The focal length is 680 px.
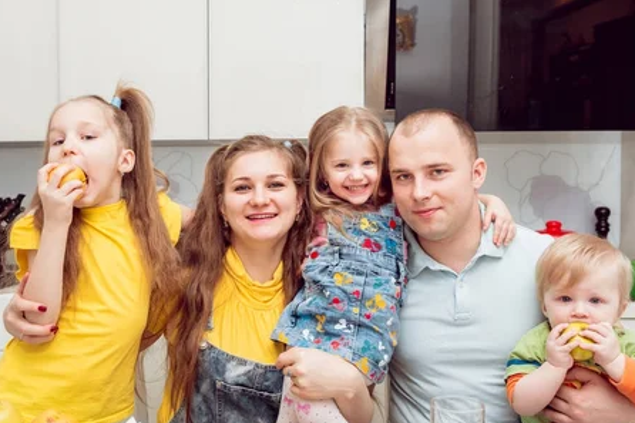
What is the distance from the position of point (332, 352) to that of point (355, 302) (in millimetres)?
122

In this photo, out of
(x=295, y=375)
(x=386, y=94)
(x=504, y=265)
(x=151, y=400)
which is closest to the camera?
(x=295, y=375)

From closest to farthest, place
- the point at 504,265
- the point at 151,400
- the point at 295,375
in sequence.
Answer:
the point at 295,375, the point at 504,265, the point at 151,400

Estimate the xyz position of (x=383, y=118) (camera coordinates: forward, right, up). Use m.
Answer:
(2.83, 0.27, 0.38)

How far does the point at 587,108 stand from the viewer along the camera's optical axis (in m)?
2.55

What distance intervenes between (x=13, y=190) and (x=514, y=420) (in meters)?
2.36

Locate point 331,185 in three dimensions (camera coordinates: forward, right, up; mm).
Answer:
(1706, 33, 64)

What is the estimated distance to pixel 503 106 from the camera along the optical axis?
2.56 metres

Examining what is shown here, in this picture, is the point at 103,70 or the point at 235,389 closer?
the point at 235,389

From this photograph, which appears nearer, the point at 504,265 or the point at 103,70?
the point at 504,265

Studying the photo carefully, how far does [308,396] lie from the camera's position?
136 cm

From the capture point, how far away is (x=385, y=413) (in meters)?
2.38

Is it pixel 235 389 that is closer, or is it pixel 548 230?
pixel 235 389

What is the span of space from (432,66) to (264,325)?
1400mm

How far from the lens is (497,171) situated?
2.85 meters

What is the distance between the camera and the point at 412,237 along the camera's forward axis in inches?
65.7

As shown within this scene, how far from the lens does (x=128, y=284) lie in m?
1.50

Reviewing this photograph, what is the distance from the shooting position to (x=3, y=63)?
2.62 meters

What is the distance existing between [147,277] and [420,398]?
694mm

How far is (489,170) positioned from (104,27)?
1.63 metres

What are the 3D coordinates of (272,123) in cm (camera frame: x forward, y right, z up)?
(256, -17, 33)

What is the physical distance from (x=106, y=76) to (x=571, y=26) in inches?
68.7

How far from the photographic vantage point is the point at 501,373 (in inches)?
61.2
